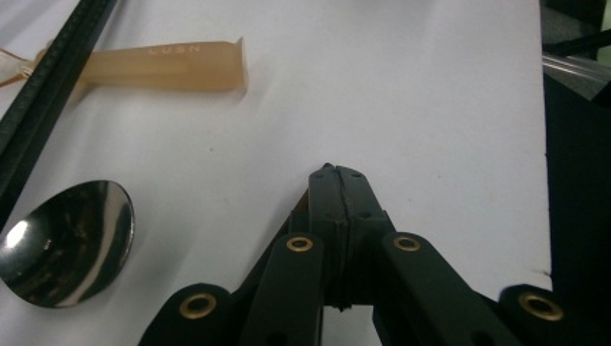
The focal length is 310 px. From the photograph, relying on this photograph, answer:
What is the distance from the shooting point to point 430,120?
13.3 cm

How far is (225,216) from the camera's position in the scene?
0.109 meters

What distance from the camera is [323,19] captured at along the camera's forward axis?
0.156 metres

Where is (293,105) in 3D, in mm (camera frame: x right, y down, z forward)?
(-5, -28, 131)

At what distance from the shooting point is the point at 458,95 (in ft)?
0.458

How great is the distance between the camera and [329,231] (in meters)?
0.072

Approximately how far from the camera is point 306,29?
15.2 cm

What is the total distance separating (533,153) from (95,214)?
16.3cm

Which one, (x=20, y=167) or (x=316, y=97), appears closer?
(x=20, y=167)

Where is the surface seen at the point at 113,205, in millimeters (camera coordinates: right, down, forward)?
(-55, 9, 89)

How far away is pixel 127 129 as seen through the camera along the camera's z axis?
121mm

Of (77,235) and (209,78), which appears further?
(209,78)

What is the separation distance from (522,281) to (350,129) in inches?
3.21

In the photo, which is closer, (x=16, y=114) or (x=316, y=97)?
(x=16, y=114)

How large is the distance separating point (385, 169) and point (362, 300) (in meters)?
0.062

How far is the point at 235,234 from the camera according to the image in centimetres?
10.6

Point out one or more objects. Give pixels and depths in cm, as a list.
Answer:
- white table (434, 108): 13.5 cm
- amber plastic spoon (164, 68): 11.8 cm
- metal spoon (68, 240): 9.2 cm

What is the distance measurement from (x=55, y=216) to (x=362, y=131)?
0.360ft
